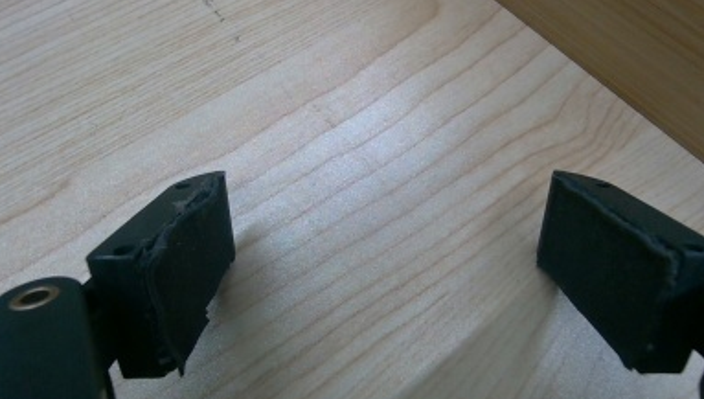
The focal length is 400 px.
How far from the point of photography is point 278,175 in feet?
0.360

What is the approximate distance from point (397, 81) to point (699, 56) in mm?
77

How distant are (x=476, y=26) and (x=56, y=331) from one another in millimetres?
137

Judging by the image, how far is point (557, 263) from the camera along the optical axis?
8.6cm

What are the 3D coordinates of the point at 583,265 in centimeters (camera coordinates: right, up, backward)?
(4.6, -1.3, -7.7)

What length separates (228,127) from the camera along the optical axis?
117 mm

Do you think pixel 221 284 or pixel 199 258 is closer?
pixel 199 258

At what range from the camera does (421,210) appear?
105mm

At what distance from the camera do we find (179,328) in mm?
68

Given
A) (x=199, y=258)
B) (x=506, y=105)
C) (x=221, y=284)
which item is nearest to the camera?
(x=199, y=258)

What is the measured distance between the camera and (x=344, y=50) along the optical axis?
12.9 centimetres

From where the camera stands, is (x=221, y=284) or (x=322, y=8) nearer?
(x=221, y=284)

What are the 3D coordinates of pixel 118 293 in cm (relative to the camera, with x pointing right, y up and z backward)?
(-3.6, -1.4, -6.2)

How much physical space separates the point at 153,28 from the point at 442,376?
137mm

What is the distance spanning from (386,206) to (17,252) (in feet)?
0.308

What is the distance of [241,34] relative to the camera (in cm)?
13.2

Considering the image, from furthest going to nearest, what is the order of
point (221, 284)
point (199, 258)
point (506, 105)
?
point (506, 105), point (221, 284), point (199, 258)

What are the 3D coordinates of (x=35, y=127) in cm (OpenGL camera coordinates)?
(-9.1, 2.1, -11.7)

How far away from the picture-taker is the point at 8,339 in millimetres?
53

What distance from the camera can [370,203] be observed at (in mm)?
106

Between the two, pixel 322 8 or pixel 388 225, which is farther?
pixel 322 8

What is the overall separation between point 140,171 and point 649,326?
12.0cm

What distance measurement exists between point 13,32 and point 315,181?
0.115 metres
